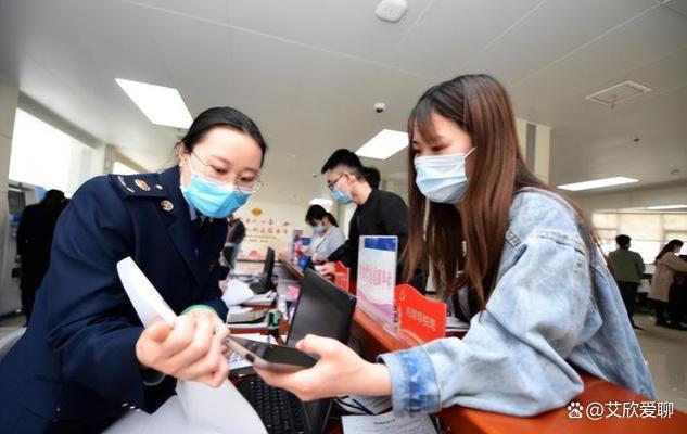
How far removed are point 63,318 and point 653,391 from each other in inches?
44.7

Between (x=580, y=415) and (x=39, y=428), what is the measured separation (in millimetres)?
1000

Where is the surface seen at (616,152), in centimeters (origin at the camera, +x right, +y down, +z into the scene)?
(438, -103, 494)

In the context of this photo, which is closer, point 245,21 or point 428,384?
point 428,384

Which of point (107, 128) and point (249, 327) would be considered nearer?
point (249, 327)

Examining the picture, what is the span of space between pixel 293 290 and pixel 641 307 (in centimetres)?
970

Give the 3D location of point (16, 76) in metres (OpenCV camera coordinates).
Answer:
(-3.78, -1.63, 3.57)

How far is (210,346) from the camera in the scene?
1.36ft

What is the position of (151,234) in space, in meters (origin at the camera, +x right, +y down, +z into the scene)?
(-0.48, 0.04, 0.77)

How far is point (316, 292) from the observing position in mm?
883

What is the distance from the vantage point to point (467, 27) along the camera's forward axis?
228cm

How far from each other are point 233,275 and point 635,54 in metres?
4.16

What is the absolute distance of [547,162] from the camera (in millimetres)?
3975

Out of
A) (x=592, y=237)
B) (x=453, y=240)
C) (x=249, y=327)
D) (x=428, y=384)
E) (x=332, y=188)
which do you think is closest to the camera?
(x=428, y=384)

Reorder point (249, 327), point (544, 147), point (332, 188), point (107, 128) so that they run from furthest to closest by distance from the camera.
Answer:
point (107, 128)
point (544, 147)
point (332, 188)
point (249, 327)

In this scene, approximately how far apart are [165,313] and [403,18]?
248 cm

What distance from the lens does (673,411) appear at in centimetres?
47

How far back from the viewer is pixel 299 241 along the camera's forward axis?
4.95m

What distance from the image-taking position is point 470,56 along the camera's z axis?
2.63m

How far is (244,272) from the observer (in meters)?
3.84

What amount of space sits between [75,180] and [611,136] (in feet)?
30.2

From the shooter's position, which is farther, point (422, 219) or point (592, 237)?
point (422, 219)

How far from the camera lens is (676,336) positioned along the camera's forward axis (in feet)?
16.5
